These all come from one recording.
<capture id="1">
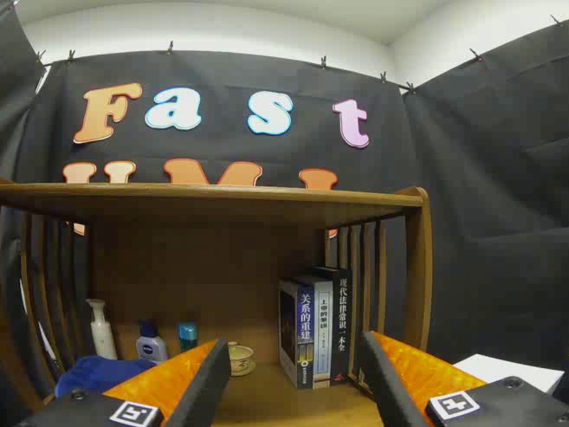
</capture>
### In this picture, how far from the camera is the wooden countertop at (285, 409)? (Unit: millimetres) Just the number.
374

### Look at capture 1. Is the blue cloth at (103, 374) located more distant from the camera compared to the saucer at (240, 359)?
no

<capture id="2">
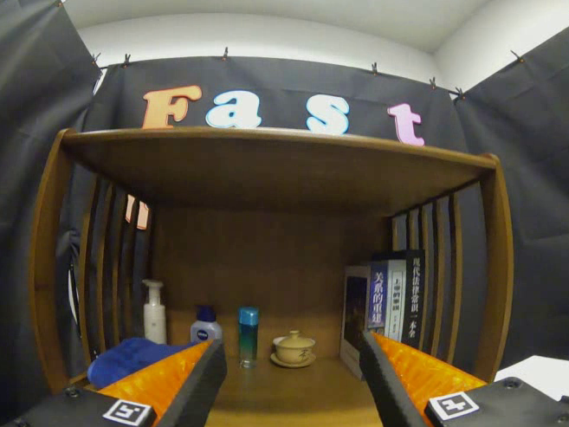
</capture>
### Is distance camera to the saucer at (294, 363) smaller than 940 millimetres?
yes

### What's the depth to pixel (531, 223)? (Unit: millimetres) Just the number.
839

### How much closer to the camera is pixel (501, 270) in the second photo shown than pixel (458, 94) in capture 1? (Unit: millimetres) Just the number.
893

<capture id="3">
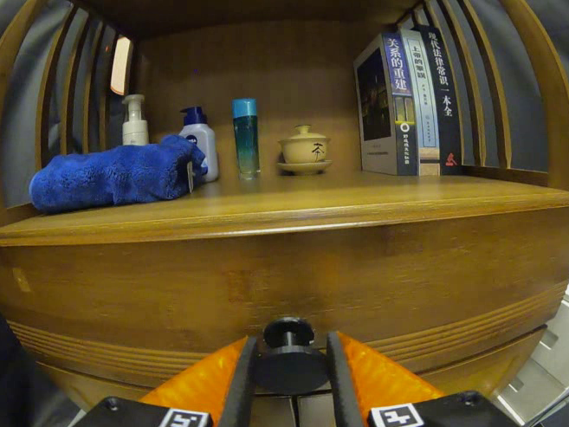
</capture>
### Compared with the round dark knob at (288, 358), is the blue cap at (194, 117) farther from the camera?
yes

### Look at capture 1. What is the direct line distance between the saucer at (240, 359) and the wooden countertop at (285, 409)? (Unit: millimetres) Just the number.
158

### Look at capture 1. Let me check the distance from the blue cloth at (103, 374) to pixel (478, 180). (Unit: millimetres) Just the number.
1449

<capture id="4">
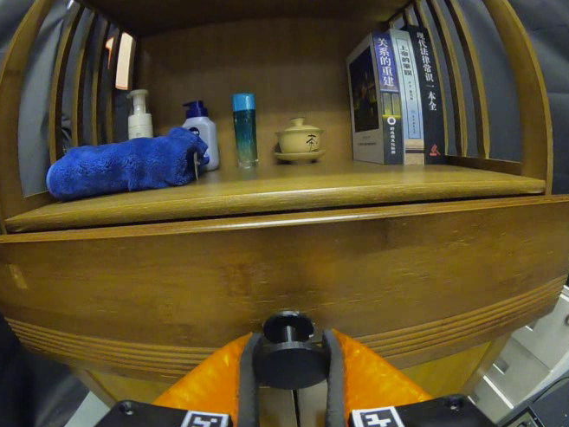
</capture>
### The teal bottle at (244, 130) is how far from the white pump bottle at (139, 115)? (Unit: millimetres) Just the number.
197

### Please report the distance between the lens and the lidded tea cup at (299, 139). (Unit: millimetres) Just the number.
450

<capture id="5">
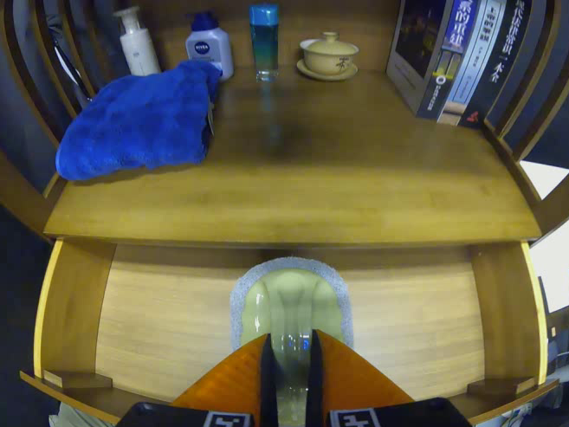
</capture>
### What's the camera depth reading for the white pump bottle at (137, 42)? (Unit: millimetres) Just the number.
289

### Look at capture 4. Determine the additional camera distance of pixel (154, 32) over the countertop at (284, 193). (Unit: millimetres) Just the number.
252

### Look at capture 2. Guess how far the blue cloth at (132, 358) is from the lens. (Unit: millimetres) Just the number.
331

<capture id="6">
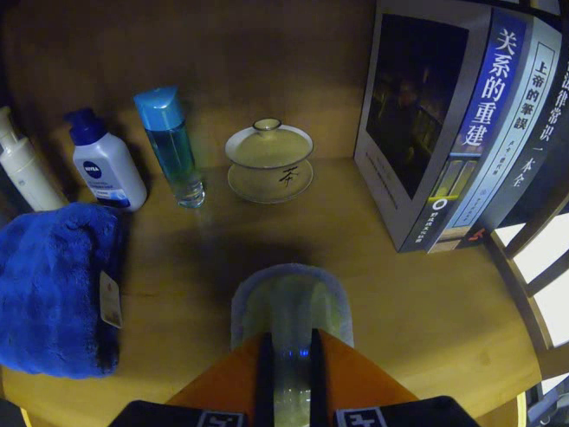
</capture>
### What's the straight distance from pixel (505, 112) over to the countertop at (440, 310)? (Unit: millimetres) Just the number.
184

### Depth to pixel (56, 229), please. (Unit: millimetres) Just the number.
171

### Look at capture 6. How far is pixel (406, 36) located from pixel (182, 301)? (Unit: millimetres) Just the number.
309

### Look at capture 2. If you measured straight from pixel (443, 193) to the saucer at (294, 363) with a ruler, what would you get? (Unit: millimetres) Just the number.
451

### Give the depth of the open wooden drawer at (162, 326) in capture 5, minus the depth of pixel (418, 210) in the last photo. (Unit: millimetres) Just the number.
83

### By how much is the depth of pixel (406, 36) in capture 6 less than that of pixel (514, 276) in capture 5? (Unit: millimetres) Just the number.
64

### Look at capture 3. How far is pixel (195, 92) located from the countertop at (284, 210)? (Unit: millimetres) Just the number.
444

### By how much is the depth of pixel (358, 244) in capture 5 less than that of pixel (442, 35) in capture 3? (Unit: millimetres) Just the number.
69

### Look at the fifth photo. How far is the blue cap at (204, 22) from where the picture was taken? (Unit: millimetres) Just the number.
287

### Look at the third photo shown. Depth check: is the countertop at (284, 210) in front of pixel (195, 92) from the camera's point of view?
yes

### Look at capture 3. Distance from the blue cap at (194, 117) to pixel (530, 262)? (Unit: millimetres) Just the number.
483

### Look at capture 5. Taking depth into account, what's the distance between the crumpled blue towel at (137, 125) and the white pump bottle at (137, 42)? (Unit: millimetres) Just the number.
210

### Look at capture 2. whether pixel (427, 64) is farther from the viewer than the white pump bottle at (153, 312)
yes

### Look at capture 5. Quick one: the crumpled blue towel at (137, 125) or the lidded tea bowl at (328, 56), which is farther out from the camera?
lidded tea bowl

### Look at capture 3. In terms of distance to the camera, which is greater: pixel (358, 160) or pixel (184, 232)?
pixel (358, 160)

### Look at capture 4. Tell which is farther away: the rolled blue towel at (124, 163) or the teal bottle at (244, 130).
teal bottle

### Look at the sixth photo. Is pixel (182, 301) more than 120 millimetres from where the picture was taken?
yes

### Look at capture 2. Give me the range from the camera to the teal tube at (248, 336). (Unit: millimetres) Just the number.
492

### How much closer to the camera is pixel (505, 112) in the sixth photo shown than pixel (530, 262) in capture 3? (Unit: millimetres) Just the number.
37

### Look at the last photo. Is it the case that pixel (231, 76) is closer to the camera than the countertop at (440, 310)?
no

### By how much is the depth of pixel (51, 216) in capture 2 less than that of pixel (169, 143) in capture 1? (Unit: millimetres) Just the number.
806

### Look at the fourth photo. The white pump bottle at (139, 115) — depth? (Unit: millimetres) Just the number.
428

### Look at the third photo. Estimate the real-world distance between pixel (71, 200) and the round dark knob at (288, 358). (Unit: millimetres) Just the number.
249

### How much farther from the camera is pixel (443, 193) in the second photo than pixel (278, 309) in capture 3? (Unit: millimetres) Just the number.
266

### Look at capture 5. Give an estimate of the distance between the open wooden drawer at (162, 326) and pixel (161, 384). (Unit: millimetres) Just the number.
84

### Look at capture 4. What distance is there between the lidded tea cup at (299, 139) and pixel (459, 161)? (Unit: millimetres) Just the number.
254

